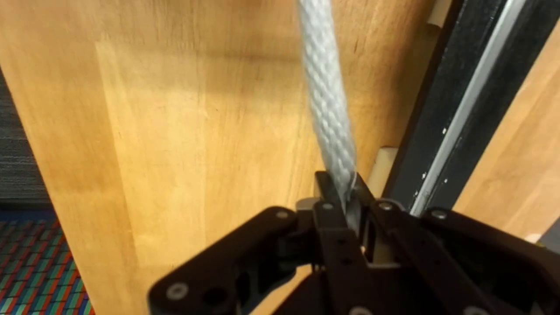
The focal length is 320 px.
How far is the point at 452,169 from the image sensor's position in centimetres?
26.3

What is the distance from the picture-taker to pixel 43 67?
0.23 meters

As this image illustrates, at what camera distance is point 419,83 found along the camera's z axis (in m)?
0.28

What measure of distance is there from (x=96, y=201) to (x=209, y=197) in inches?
4.29

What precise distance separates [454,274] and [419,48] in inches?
8.89

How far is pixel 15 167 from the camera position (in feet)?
3.73

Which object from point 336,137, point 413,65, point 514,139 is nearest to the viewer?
point 336,137

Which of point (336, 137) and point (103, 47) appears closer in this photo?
point (336, 137)

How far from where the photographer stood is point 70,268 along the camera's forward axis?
0.93 metres

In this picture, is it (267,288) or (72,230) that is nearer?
(267,288)

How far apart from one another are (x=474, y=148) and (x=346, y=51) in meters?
0.13

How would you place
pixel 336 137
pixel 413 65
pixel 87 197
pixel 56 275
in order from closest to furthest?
pixel 336 137
pixel 413 65
pixel 87 197
pixel 56 275

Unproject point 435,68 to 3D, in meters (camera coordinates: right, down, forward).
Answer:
(0.101, -0.060, 0.212)

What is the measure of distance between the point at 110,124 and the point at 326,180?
20.3 cm

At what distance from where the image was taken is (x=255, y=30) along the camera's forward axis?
0.777 ft

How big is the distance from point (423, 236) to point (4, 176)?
1.48 m

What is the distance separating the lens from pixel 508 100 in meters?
0.23

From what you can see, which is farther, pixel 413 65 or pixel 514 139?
pixel 514 139

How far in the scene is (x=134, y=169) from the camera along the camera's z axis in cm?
29.7

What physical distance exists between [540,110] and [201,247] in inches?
15.07

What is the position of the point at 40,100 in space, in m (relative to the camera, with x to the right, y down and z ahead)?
(-0.187, -0.046, 0.248)

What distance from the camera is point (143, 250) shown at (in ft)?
1.20

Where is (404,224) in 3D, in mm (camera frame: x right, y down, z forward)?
(42, 22, 110)
